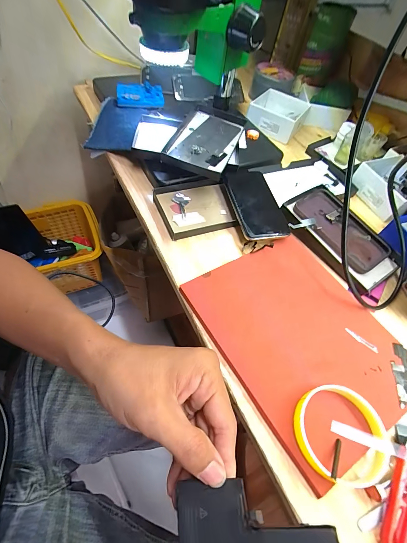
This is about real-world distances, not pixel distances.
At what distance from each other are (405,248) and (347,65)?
42.1 cm

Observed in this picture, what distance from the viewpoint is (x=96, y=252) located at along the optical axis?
2.491 feet

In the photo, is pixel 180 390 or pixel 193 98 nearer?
pixel 180 390

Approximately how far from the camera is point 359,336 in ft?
1.03

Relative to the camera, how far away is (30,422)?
31.2cm

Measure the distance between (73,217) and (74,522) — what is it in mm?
806

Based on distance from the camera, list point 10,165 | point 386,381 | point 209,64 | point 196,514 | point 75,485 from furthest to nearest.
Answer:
point 10,165, point 209,64, point 75,485, point 386,381, point 196,514

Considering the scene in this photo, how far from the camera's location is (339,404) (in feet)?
0.85

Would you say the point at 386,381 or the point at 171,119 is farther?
the point at 171,119

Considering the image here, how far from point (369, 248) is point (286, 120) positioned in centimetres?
29.3

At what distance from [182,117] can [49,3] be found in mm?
309

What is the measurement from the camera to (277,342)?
29.5 centimetres

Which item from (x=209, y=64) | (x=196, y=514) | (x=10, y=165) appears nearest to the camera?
(x=196, y=514)

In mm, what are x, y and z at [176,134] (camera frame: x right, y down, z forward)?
(-43, -212, 417)

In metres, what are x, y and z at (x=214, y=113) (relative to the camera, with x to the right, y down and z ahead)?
(0.018, -0.277, 0.477)

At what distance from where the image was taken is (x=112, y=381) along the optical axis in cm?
16.0

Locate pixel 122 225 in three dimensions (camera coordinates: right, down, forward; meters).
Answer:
(-0.287, -0.156, 0.903)

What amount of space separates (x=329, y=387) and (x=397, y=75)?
2.060ft

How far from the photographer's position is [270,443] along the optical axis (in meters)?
0.24

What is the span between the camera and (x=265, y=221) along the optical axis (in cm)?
37.8

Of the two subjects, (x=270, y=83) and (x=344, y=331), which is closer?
(x=344, y=331)

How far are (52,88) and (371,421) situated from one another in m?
0.83

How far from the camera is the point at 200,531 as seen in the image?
144 mm
